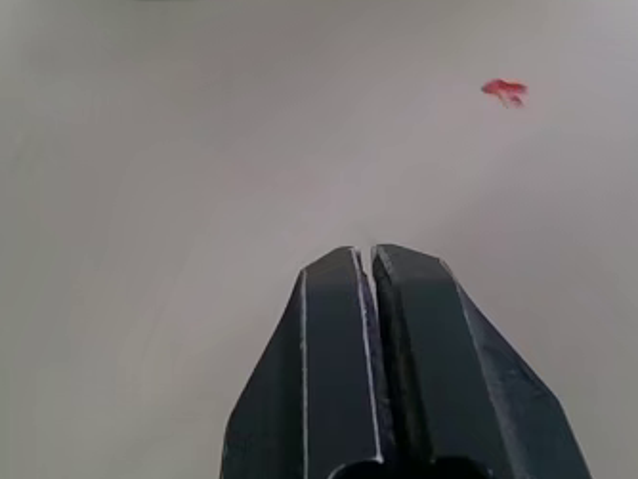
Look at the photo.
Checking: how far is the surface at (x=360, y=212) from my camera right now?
~20.2 centimeters

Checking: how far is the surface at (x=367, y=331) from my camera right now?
~7.4 centimeters

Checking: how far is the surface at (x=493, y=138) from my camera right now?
~20.9 centimeters

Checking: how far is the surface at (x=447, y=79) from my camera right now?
~22.7 centimeters

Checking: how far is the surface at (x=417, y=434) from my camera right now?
~6.4 centimeters

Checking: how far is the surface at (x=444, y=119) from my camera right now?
~21.7 centimeters

